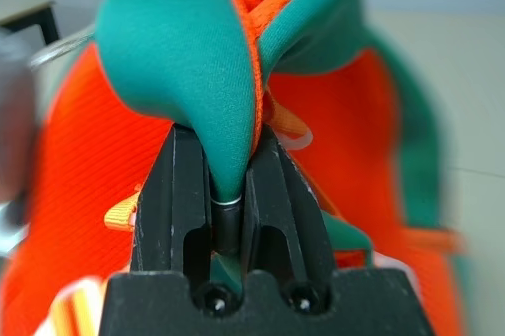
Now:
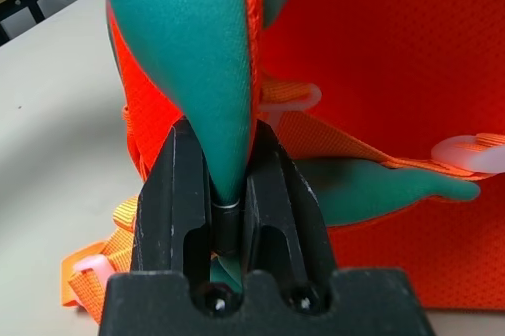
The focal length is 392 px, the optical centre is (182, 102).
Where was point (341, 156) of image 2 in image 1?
moved
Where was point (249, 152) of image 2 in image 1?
on the gripper
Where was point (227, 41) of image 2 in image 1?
moved
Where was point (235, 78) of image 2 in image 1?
moved
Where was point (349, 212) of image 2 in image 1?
out of view
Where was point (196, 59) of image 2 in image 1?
moved
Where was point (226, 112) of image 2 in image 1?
moved
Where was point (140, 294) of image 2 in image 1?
on the gripper
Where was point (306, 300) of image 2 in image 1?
on the gripper
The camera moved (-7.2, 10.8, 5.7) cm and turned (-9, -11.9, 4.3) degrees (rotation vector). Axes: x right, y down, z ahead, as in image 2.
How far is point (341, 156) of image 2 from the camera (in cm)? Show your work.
Match in image 1: it moved, so can't triangulate
Depth by eye ~ 13.3 cm
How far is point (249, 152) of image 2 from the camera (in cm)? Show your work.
Match in image 1: it moves with the camera, so can't triangulate
Depth by eye ~ 9.1 cm
